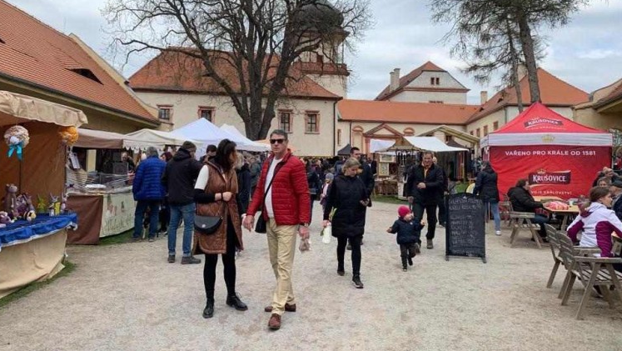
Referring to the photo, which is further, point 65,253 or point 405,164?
point 405,164

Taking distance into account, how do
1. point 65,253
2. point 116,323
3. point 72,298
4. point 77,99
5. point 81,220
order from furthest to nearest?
1. point 77,99
2. point 81,220
3. point 65,253
4. point 72,298
5. point 116,323

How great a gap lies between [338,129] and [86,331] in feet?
145

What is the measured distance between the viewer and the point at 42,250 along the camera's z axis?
5.99 meters

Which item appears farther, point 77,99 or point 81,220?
point 77,99

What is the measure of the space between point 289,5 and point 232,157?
23.0 metres

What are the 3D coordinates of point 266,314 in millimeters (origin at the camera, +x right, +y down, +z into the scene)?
(-474, 1465, 4724)

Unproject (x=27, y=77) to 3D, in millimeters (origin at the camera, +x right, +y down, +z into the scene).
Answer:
(-7763, -2694, 12196)

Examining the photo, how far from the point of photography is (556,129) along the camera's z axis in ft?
42.6

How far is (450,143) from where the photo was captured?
24063mm

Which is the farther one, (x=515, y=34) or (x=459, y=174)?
(x=459, y=174)

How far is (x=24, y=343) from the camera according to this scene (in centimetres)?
390

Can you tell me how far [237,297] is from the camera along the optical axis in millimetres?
4933

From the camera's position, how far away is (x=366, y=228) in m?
11.6

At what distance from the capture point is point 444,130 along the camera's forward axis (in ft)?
80.4

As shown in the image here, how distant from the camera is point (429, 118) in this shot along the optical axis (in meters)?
50.1

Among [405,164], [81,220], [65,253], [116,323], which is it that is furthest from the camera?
[405,164]

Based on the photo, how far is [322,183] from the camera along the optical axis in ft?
67.4

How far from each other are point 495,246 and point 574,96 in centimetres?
3978

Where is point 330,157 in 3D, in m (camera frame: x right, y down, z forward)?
(1.67, -1.54, 37.92)

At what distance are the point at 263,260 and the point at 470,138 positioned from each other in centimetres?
2095

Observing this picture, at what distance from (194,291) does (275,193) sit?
1999mm

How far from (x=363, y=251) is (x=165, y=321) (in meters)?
4.63
